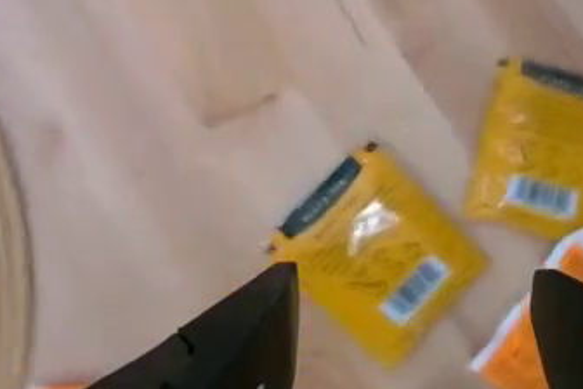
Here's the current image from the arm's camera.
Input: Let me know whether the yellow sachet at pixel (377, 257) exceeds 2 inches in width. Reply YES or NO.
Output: YES
